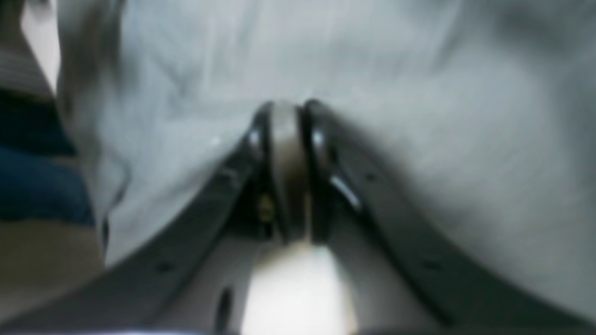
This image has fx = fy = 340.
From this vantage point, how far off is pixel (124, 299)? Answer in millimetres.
It's about 51mm away.
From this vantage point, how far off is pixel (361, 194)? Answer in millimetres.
It's about 76mm away.
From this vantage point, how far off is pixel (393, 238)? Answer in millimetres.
It's about 63mm away.
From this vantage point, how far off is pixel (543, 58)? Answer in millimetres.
It's about 113mm away.
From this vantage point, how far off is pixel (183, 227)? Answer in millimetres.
It's about 67mm away.
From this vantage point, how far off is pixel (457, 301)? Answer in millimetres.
It's about 51mm away.
